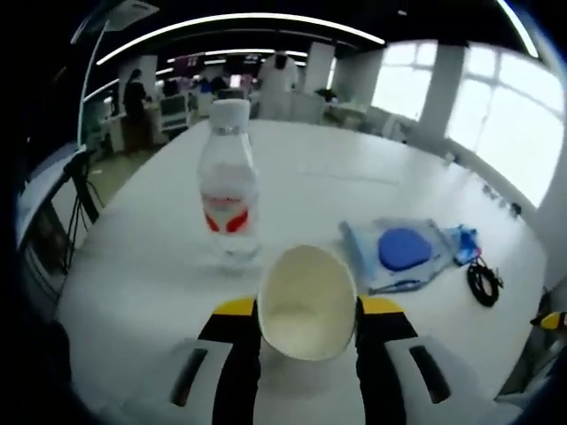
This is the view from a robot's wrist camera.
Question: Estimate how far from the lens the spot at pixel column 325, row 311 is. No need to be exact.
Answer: about 10 centimeters

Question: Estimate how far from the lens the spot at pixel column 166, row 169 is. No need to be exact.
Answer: about 37 centimeters

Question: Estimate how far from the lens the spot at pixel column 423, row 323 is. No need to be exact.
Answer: about 18 centimeters

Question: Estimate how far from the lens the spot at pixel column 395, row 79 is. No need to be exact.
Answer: about 272 centimeters

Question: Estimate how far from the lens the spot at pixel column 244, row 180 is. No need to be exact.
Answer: about 14 centimeters

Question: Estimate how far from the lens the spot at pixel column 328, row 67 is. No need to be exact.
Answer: about 415 centimeters

